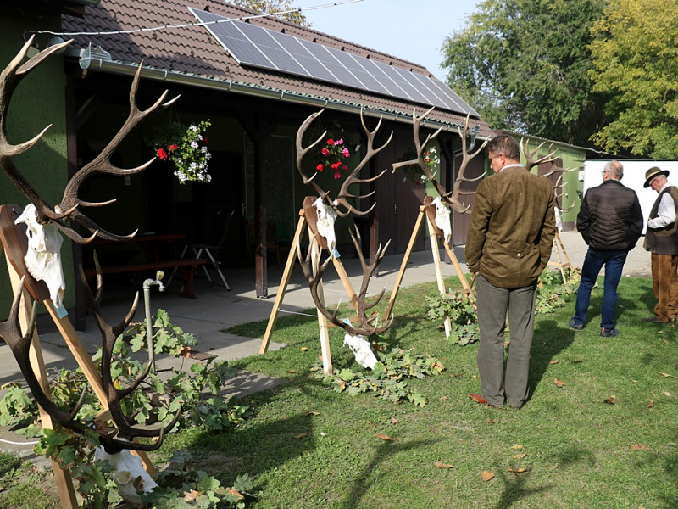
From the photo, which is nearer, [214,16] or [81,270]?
[81,270]

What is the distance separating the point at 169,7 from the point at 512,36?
3214cm

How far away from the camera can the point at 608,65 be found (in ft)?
99.7

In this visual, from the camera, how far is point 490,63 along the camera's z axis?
41.0 meters

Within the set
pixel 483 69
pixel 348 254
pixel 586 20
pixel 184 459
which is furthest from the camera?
pixel 483 69

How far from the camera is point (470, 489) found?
354cm

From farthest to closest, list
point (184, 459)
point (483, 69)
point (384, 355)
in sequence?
point (483, 69)
point (384, 355)
point (184, 459)

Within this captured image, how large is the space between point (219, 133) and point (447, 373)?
8.63 m

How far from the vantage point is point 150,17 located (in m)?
10.1

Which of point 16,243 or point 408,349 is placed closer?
point 16,243

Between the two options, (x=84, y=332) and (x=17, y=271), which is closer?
(x=17, y=271)

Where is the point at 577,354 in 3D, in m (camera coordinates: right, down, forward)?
(2.59, 1.08, 6.43)

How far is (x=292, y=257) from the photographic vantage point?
234 inches

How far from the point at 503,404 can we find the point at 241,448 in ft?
7.29

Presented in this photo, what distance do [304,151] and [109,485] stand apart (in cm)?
315

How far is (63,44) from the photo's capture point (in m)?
2.36

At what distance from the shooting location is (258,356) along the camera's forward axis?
20.0 ft

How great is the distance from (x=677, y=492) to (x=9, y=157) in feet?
13.1

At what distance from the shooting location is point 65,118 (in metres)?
7.13

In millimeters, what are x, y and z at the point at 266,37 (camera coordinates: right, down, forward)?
(-1526, -4559, 12469)

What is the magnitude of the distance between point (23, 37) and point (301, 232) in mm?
3990

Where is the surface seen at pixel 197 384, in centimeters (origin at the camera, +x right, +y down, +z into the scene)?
(-101, 93, 422)

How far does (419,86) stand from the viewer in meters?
16.6
